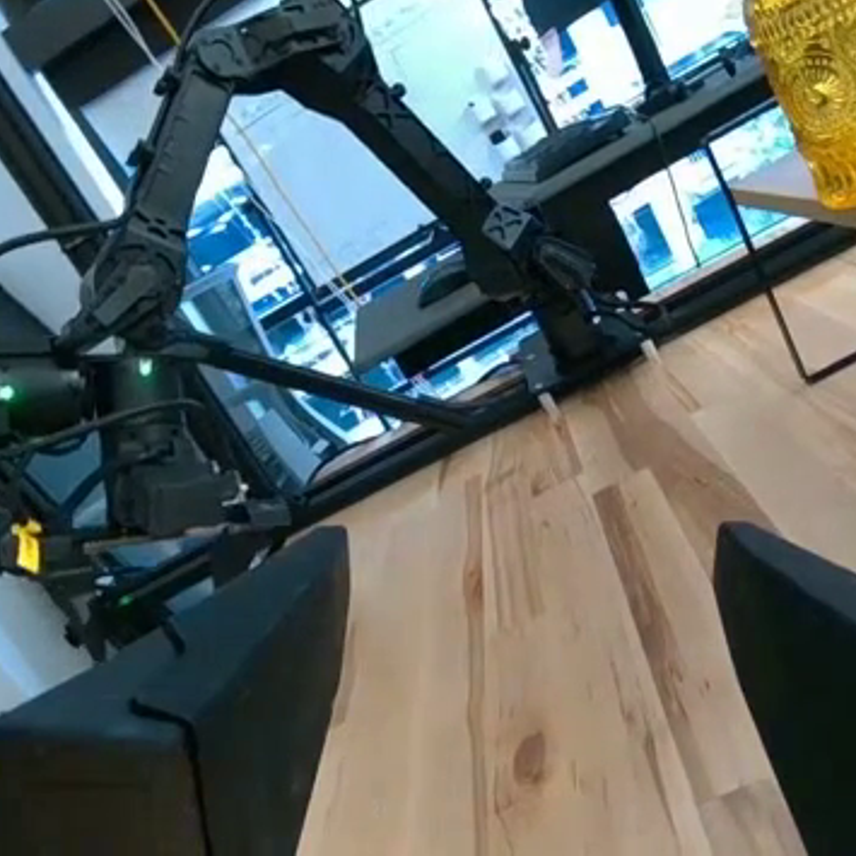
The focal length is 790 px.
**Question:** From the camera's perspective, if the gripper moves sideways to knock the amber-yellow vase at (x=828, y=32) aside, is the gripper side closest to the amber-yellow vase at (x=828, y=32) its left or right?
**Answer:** Right.

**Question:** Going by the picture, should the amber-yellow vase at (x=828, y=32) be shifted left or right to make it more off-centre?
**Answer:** Right.

